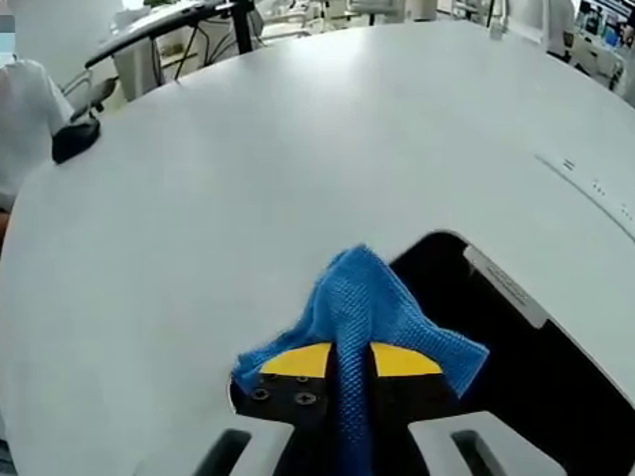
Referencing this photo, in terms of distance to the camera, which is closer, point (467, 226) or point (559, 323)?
point (559, 323)

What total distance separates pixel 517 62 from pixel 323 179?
53.7 centimetres

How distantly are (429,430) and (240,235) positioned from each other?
0.163 m

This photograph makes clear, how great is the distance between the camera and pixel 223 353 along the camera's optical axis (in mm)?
145

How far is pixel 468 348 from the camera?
0.105 meters

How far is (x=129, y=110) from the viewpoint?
35.9 centimetres

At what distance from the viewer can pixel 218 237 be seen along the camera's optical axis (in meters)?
0.192

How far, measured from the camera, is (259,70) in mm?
373

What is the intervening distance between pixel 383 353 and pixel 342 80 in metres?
0.333

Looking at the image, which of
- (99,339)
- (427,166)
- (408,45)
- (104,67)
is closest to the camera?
(99,339)

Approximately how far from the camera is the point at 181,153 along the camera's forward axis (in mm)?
257

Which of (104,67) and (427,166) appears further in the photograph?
(104,67)

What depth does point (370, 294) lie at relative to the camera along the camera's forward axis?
0.126 m

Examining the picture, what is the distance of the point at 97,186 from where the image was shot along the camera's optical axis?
0.245m

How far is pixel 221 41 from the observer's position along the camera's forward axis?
68.2cm

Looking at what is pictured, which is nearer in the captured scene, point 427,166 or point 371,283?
point 371,283

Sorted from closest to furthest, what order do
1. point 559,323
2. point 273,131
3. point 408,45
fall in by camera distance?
point 559,323 → point 273,131 → point 408,45

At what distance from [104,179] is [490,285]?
36.2 centimetres

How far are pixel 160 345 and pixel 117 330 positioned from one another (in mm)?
40

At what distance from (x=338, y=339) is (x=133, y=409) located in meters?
0.132

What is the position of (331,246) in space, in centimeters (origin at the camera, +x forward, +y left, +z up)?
(18.1, -0.9, -0.6)

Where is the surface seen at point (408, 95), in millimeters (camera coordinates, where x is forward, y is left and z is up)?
(294, -105, 165)

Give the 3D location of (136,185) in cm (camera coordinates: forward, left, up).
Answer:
(23.6, 17.6, 4.7)
